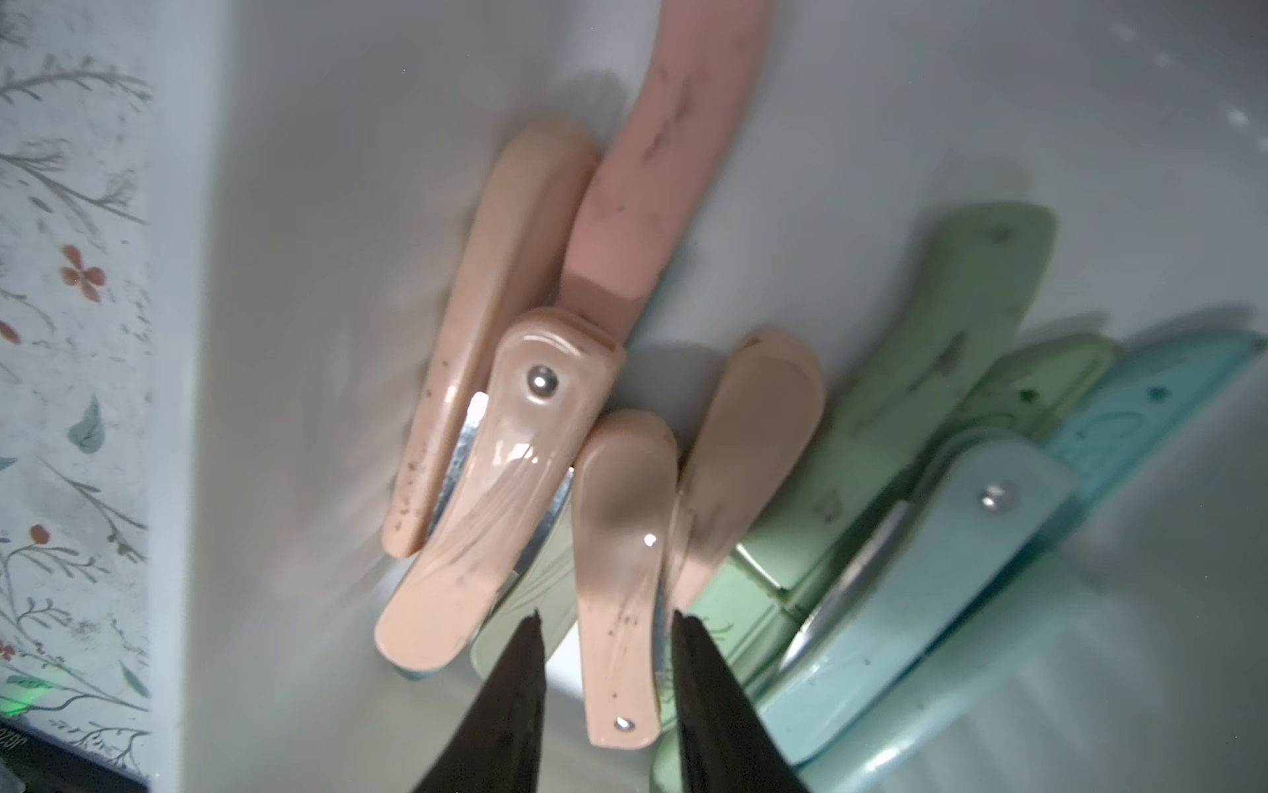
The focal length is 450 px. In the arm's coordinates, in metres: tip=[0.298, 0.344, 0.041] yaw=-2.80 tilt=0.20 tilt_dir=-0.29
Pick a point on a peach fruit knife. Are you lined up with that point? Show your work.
Peach fruit knife: pixel (621, 569)
Spot straight below the gripper: (622, 616)
Error right in the picture ≈ -0.001 m
Error up in the picture ≈ 0.012 m
Picture right, in the arm's axes = (cos(yaw), sin(yaw)) = (cos(-2.80), sin(-2.80)) = (-0.942, -0.335)
Picture up, in the arm's axes = (-sin(yaw), cos(yaw)) = (0.335, -0.942)
Move = error right · picture right + error up · picture up = -0.001 · (-0.942, -0.335) + 0.012 · (0.335, -0.942) = (0.005, -0.011) m
Goal = tip + move = (0.298, 0.344) + (0.005, -0.011) = (0.303, 0.333) m
Distance to move = √(0.005² + (-0.011)²) = 0.012 m
Lined up (within 0.02 m)? 0.012 < 0.02, so yes
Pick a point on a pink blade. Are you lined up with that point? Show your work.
Pink blade: pixel (659, 171)
Spot straight below the gripper: (622, 616)
Error right in the picture ≈ 0.005 m
Error up in the picture ≈ 0.088 m
Picture right, in the arm's axes = (cos(yaw), sin(yaw)) = (cos(-2.80), sin(-2.80)) = (-0.942, -0.335)
Picture up, in the arm's axes = (-sin(yaw), cos(yaw)) = (0.335, -0.942)
Move = error right · picture right + error up · picture up = 0.005 · (-0.942, -0.335) + 0.088 · (0.335, -0.942) = (0.025, -0.085) m
Goal = tip + move = (0.298, 0.344) + (0.025, -0.085) = (0.323, 0.259) m
Distance to move = √(0.025² + (-0.085)²) = 0.089 m
Lined up (within 0.02 m)? 0.089 ≥ 0.02, so no
